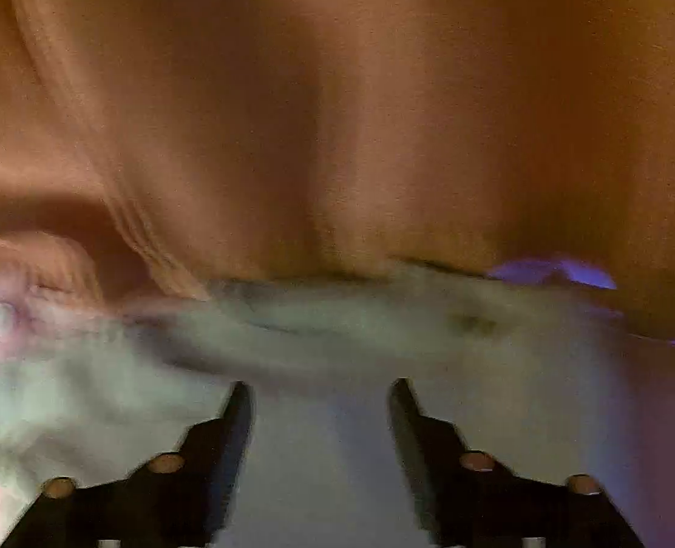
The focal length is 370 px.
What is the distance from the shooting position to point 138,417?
245mm

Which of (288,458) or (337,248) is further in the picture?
(337,248)

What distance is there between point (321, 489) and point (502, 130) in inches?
9.79

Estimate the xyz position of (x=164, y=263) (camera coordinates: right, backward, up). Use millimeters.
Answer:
(-147, -294, 10)

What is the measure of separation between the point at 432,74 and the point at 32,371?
0.434m

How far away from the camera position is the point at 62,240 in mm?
263

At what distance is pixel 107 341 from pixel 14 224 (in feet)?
0.487

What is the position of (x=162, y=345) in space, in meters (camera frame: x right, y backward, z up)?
(-0.152, -0.295, -0.062)

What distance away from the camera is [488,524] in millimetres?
61

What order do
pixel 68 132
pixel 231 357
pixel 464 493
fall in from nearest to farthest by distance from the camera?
pixel 464 493
pixel 68 132
pixel 231 357

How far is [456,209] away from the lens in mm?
260

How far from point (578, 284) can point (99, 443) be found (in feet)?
1.309

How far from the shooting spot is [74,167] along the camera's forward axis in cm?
22.2

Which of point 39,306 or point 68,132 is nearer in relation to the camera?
point 68,132

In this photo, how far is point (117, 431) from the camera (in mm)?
234

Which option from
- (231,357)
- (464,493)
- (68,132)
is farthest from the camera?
(231,357)

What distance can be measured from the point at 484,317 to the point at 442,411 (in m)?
0.080

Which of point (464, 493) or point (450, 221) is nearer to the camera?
point (464, 493)

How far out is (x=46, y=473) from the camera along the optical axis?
204mm

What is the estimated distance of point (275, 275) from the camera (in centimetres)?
31.1

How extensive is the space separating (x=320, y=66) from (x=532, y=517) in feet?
0.770

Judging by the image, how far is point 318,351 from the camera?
27.1 centimetres

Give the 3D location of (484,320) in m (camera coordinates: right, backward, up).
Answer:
(0.108, -0.259, -0.034)
